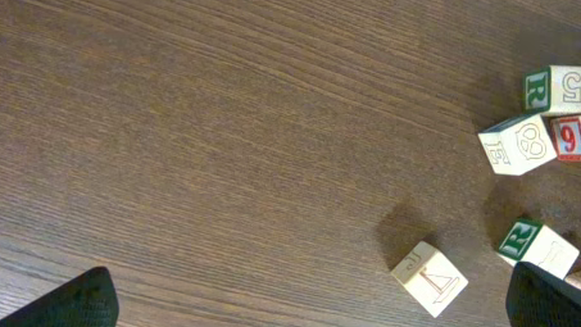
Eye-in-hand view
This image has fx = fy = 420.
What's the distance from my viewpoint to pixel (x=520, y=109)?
0.288 metres

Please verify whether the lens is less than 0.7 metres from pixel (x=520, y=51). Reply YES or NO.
YES

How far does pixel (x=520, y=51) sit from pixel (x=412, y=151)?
0.110 metres

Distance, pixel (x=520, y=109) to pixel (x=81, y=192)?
0.304 metres

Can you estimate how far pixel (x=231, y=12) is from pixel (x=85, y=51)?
0.098 metres

